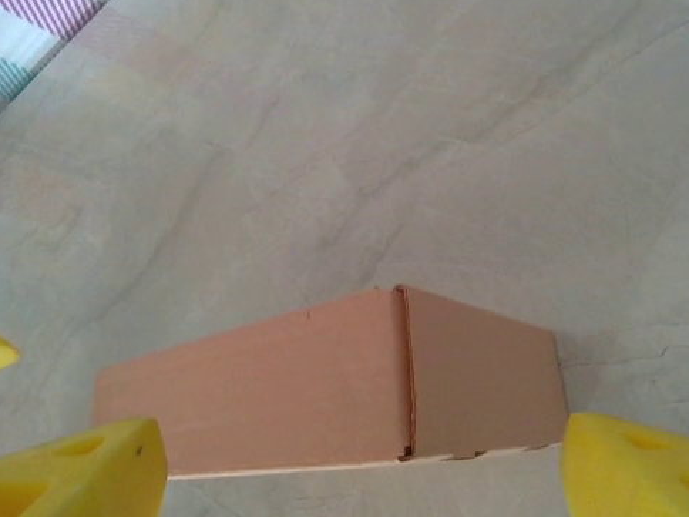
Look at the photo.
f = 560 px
From the lens, the paper box near <332, 389> is about 14.2 cm away.
In this image, the depth of the spot at <150, 349> is roughly 39.1 cm.
Between the spot at <676, 426> and the spot at <90, 402>, the one closer to the camera is the spot at <676, 426>.
Seen from the camera, the spot at <127, 80> lies at a depth of 50.9 cm.
